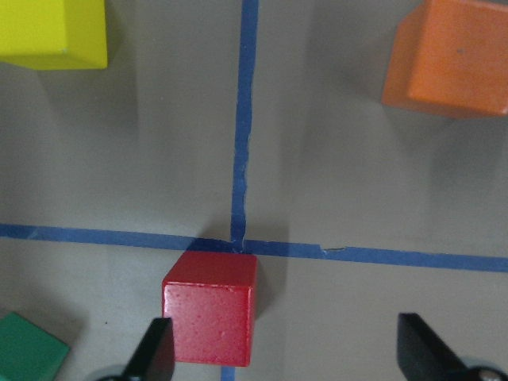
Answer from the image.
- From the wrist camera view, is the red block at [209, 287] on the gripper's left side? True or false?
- True
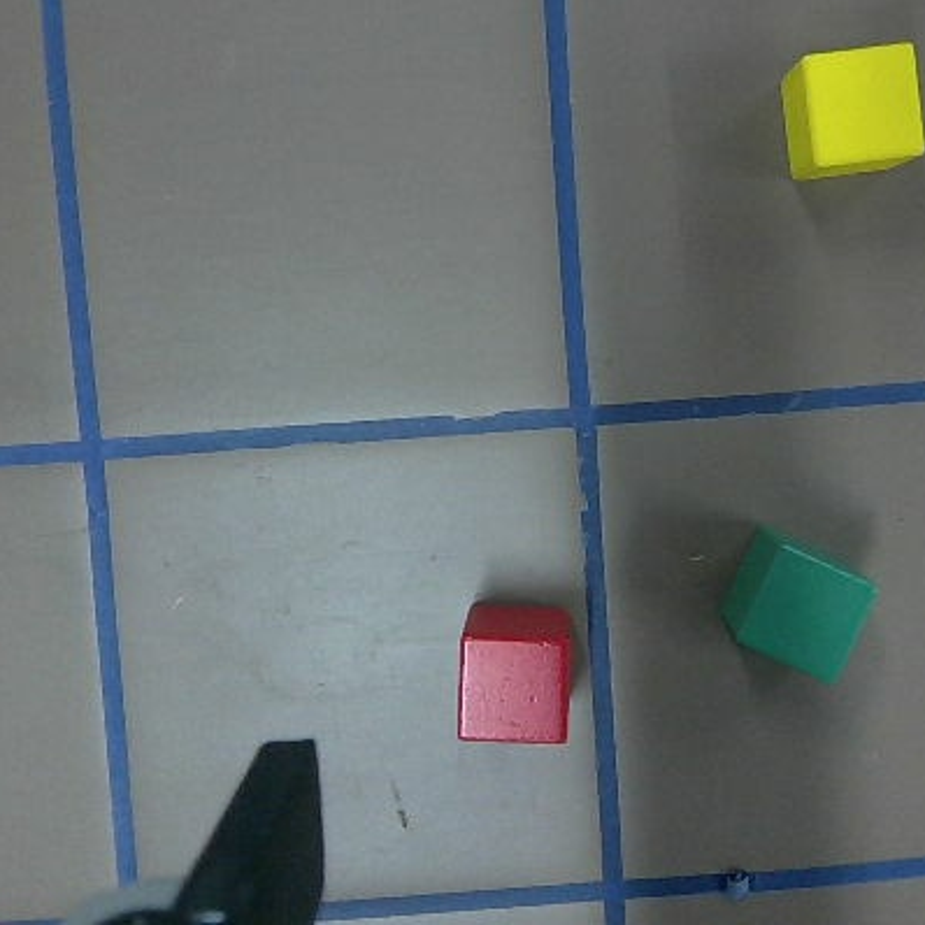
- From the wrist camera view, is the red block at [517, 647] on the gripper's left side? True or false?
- True
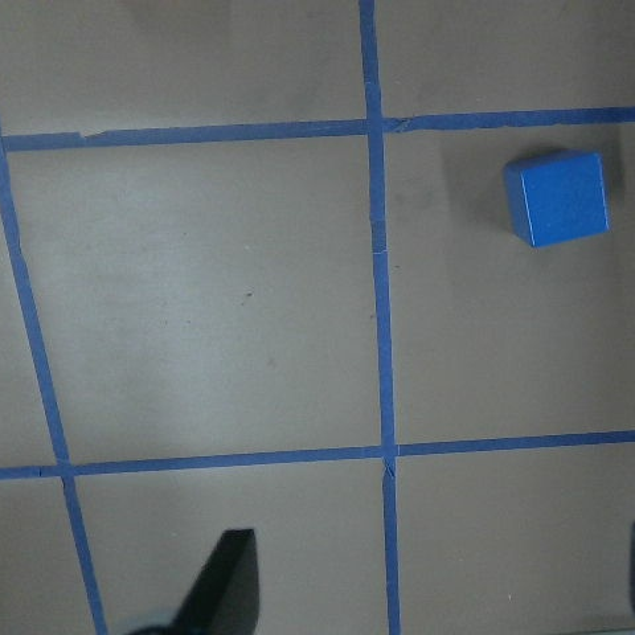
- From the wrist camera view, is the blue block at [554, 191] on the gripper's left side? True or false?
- False
